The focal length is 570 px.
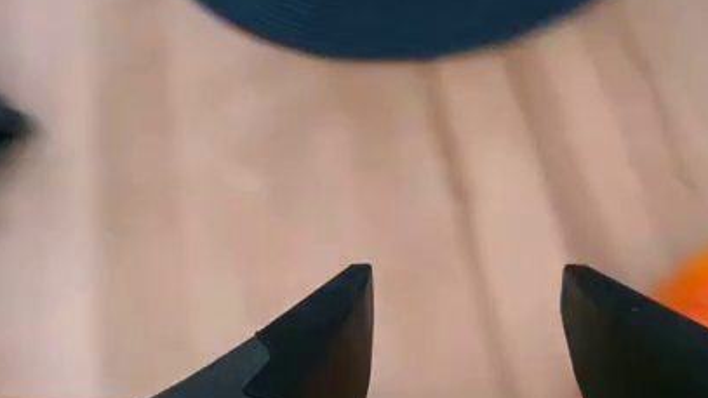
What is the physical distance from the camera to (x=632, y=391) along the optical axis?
0.243ft

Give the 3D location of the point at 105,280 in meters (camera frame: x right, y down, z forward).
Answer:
(-0.126, 0.042, 0.301)

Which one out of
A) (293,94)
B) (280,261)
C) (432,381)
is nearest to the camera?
(432,381)

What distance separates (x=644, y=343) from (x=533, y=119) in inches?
9.49

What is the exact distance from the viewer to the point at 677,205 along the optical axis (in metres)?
0.266

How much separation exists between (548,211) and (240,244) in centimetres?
15.8

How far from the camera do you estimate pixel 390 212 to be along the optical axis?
289 mm

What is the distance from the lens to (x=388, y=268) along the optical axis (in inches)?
11.00

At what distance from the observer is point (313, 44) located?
1.087ft

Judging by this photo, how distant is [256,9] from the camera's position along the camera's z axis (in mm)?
346

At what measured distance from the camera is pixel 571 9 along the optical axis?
1.027ft

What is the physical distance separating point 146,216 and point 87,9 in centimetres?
15.2

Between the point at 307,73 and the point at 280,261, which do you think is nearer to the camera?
the point at 280,261

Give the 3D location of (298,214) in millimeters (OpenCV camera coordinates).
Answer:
(-28, 8, 297)

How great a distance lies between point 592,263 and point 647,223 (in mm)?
36

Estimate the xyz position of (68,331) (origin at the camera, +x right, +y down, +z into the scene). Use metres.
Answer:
(-0.141, 0.066, 0.295)

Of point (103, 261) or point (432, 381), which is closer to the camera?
point (432, 381)

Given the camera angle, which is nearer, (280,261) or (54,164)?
(280,261)

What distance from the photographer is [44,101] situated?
348 millimetres

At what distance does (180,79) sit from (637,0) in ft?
0.889

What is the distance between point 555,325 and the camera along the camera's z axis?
25.6 cm

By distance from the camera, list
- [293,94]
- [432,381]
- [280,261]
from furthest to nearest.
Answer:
1. [293,94]
2. [280,261]
3. [432,381]

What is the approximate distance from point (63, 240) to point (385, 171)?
174 millimetres
